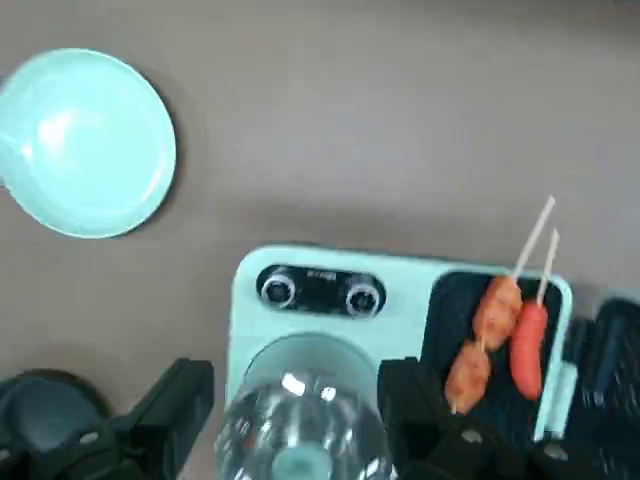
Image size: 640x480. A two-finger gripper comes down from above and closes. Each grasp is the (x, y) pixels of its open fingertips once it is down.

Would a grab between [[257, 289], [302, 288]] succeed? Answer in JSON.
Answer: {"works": true}

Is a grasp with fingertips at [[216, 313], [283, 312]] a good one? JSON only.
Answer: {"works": false, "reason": "slips"}

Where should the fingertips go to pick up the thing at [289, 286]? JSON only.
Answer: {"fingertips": [[257, 276], [304, 299]]}

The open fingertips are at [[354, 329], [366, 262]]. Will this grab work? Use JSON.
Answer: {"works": false, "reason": "blocked"}

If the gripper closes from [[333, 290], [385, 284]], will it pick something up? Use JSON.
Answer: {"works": true}

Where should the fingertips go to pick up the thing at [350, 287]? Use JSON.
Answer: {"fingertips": [[337, 285], [382, 306]]}

